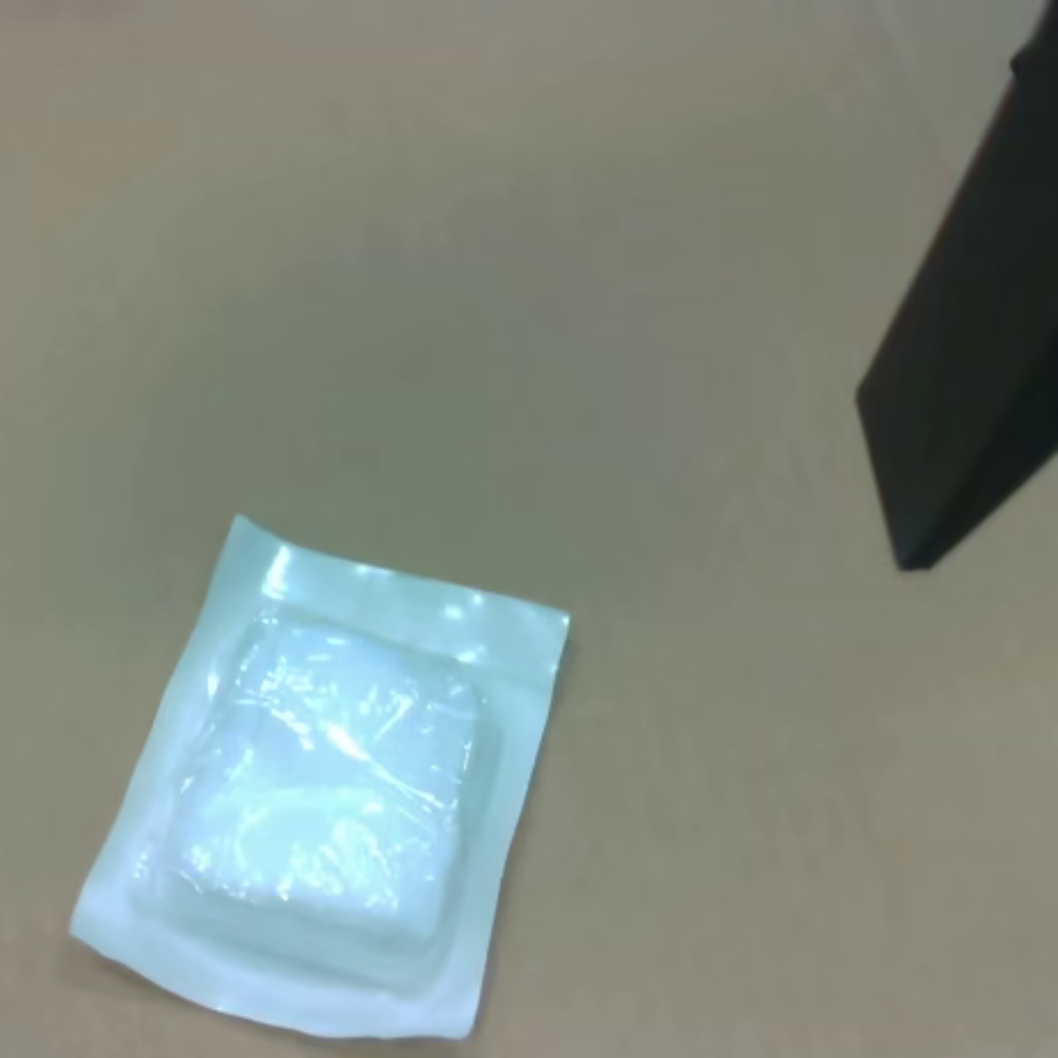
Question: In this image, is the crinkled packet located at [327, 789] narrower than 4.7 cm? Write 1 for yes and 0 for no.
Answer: 0

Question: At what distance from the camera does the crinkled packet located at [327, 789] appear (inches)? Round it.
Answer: 9 in

